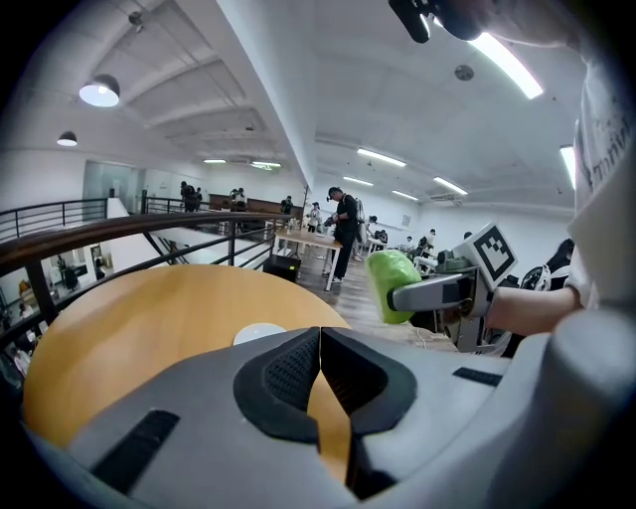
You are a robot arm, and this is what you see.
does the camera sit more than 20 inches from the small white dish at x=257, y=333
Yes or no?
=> no
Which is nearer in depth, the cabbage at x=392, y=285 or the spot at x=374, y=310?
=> the cabbage at x=392, y=285
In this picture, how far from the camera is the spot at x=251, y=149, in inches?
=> roughly 210.3 inches
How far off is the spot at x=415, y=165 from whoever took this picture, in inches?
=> roughly 161.3 inches
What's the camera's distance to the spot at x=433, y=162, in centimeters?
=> roughly 359.3 centimeters
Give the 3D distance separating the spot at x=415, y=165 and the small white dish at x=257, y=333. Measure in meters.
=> roughly 5.980 meters
